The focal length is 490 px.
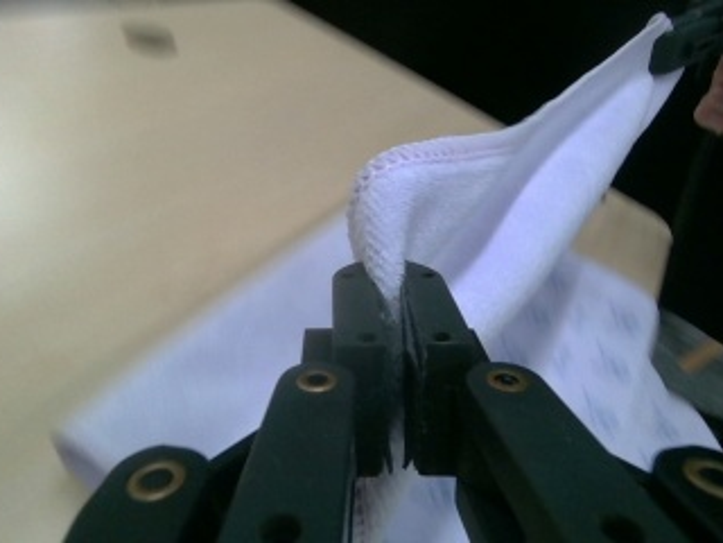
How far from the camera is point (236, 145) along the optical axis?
35.6cm

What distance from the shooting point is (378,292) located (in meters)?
0.10

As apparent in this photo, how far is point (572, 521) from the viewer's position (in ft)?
0.15

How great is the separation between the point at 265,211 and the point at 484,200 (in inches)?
7.40

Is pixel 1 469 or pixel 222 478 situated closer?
pixel 222 478

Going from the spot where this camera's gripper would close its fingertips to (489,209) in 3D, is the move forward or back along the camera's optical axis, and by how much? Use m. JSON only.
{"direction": "forward", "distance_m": 0.053}

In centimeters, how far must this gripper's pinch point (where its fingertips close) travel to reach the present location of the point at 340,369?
4.2

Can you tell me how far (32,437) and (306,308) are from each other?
14.2cm

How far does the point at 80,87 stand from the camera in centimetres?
33.7

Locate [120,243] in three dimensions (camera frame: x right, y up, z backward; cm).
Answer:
(-13.1, 1.5, -26.0)

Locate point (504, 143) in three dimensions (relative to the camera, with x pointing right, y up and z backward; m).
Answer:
(0.049, 0.044, -0.173)

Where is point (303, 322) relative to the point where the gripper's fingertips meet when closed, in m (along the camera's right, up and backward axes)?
(-0.036, -0.021, -0.157)

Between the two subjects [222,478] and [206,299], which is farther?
[206,299]

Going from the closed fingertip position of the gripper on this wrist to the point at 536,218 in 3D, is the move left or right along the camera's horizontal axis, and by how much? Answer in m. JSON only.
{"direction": "right", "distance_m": 0.055}

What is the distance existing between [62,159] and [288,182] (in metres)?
0.14

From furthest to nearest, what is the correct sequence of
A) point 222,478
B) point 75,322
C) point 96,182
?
1. point 96,182
2. point 75,322
3. point 222,478

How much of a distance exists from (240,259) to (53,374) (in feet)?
0.38

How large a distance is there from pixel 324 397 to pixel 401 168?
81 millimetres

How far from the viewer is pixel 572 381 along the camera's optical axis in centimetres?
31.2

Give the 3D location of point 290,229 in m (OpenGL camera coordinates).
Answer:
(-0.047, 0.027, -0.317)

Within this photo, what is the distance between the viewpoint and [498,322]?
13.9cm

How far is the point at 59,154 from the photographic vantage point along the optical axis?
28.7cm

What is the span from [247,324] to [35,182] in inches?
5.80

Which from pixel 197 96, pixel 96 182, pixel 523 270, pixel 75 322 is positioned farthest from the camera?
pixel 197 96

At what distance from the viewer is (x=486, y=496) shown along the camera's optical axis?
0.07 m

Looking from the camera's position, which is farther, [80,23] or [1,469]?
[80,23]

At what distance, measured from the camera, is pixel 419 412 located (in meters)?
0.08
